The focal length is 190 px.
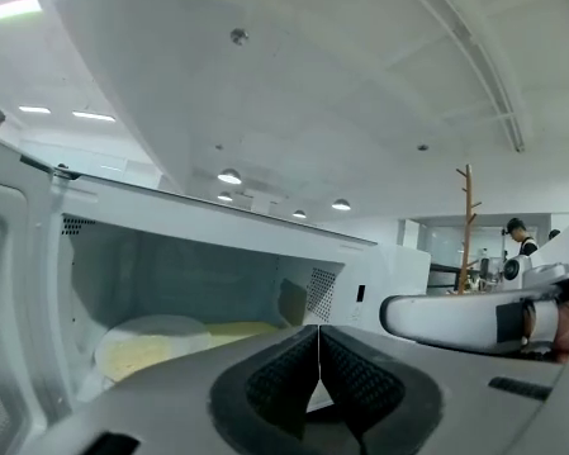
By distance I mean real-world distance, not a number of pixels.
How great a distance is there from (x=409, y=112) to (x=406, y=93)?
433mm

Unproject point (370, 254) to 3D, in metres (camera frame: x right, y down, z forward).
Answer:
(0.107, 0.033, 0.223)

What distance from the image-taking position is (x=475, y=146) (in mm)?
2574

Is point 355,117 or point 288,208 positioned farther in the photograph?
point 288,208

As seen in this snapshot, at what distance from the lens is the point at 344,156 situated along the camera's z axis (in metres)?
4.361

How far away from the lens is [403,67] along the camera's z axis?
74.06 inches

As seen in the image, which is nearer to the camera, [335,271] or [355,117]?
[335,271]

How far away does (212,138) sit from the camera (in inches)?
170.73

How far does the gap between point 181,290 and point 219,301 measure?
83 millimetres

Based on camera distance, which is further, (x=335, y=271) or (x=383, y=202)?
(x=383, y=202)

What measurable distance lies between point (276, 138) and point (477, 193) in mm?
4426

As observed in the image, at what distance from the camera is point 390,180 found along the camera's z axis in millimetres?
4470

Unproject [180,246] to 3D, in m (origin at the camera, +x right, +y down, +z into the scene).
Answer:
(-0.212, 0.037, 0.377)

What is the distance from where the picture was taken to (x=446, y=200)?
3.234 meters

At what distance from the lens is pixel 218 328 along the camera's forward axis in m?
0.275

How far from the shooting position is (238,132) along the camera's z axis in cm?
407.9

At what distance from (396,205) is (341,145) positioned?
81.42 inches
